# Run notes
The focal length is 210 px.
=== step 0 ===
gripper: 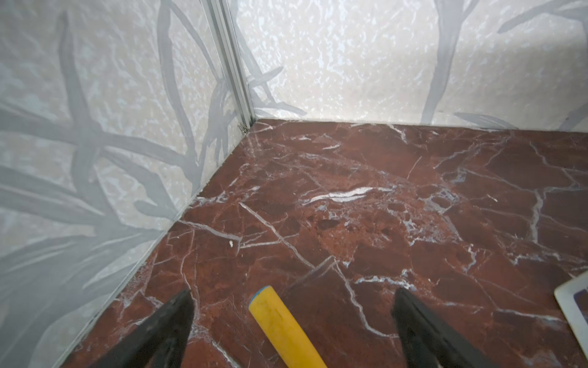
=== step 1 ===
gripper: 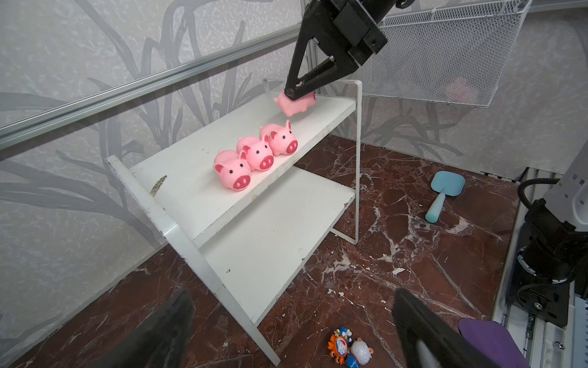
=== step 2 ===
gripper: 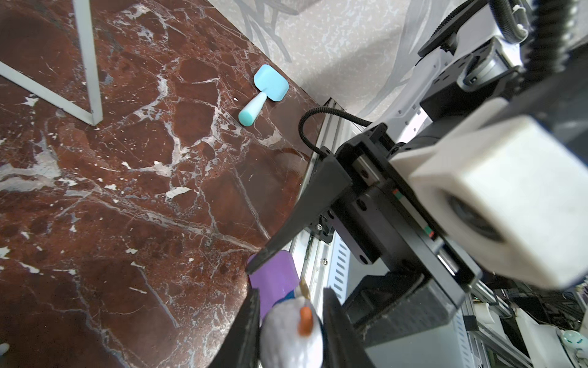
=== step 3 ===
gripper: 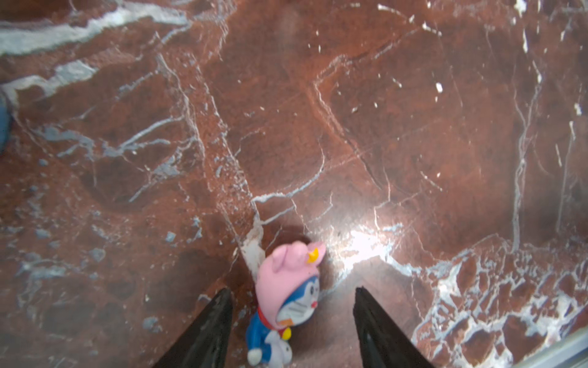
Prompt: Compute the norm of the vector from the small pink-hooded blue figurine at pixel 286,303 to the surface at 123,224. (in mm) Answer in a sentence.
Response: Measured point to point, the small pink-hooded blue figurine at pixel 286,303 and the surface at 123,224 are 79 millimeters apart.

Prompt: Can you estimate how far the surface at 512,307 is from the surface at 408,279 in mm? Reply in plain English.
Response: Straight-line distance, the surface at 408,279 to the surface at 512,307: 85 millimeters.

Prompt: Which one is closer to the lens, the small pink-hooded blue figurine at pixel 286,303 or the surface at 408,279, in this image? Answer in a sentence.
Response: Between the surface at 408,279 and the small pink-hooded blue figurine at pixel 286,303, the nearer to the camera turns out to be the small pink-hooded blue figurine at pixel 286,303.

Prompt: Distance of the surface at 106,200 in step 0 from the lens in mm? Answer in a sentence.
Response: The depth of the surface at 106,200 in step 0 is 267 millimeters.

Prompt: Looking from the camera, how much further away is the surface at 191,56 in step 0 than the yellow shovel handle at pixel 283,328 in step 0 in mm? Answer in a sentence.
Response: The depth of the surface at 191,56 in step 0 exceeds that of the yellow shovel handle at pixel 283,328 in step 0 by 198 millimeters.

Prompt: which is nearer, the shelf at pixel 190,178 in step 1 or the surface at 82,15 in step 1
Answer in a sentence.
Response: Of the shelf at pixel 190,178 in step 1 and the surface at 82,15 in step 1, the camera is closer to the shelf at pixel 190,178 in step 1.

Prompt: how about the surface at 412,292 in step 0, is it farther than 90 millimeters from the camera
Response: Yes

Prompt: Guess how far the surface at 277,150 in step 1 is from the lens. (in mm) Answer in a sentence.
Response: From the lens, the surface at 277,150 in step 1 is about 218 millimeters away.

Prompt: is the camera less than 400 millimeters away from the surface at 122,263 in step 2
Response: Yes

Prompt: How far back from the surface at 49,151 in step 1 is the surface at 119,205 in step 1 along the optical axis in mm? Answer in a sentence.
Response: The distance from the camera to the surface at 119,205 in step 1 exceeds that to the surface at 49,151 in step 1 by 120 millimeters.

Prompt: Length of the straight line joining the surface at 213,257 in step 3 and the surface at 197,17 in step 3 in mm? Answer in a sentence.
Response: The real-world distance between the surface at 213,257 in step 3 and the surface at 197,17 in step 3 is approximately 107 millimeters.

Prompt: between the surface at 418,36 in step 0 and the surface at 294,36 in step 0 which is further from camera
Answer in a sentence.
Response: When the surface at 418,36 in step 0 and the surface at 294,36 in step 0 are compared by camera distance, the farther is the surface at 294,36 in step 0.

